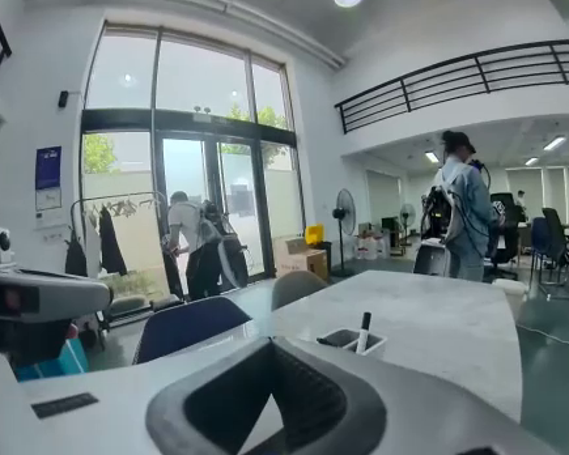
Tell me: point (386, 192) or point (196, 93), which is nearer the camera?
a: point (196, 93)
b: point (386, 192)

a: point (196, 93)

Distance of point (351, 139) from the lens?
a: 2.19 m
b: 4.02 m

b: 4.02 m

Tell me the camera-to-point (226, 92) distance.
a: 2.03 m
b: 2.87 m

b: 2.87 m

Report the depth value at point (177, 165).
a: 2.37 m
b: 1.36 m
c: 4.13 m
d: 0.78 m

a: 2.37 m

